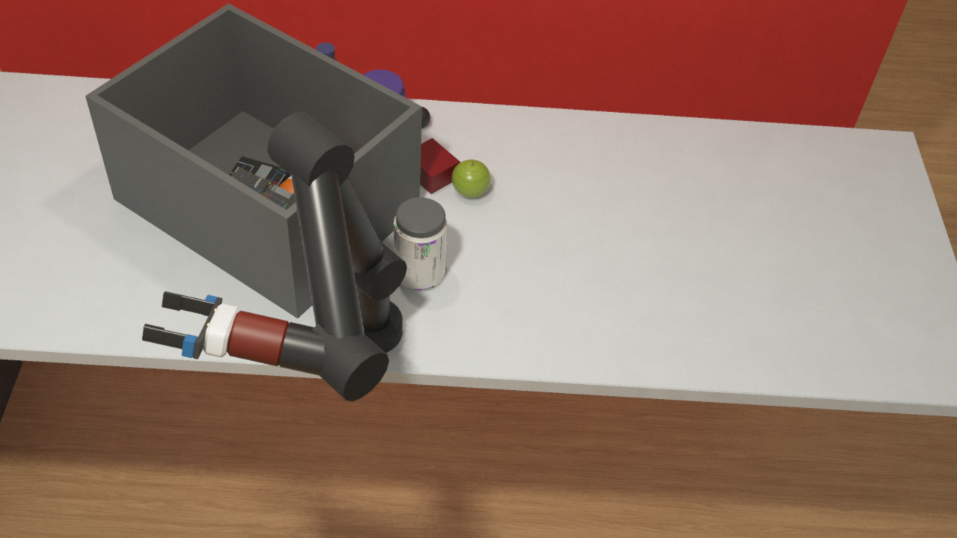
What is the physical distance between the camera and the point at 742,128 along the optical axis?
2.005 metres

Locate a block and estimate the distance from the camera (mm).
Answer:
(436, 166), 1834 mm

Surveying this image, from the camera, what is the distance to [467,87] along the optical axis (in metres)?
2.317

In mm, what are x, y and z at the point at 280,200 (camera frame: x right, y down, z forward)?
(-307, -106, 1704)

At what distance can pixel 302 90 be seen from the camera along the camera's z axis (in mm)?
1803

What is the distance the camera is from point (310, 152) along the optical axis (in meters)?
1.248

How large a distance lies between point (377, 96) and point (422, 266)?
273mm

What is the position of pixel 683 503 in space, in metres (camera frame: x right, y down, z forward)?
(0.440, 0.502, 2.354)

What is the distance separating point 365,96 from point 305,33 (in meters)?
0.582

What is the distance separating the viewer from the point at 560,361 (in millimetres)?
1637

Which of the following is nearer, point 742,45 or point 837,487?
point 742,45

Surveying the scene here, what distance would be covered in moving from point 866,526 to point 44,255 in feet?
5.665

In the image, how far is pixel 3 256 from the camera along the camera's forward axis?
67.19 inches

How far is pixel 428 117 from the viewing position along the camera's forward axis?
1.931 m

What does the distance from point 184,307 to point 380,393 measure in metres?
1.235

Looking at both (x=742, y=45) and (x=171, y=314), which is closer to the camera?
(x=171, y=314)

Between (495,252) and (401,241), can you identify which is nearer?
(401,241)

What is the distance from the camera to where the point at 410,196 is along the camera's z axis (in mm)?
1777
